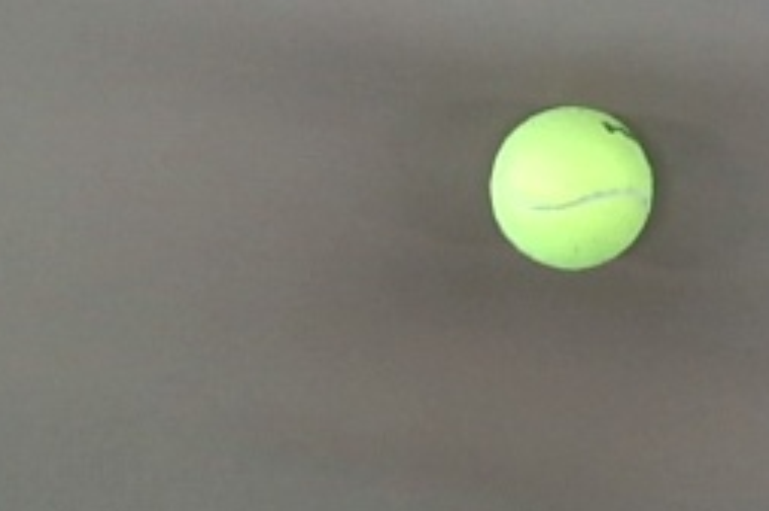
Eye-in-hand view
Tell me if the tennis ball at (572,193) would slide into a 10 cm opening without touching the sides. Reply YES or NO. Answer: YES
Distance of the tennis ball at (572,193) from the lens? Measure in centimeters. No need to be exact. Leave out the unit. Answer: 46
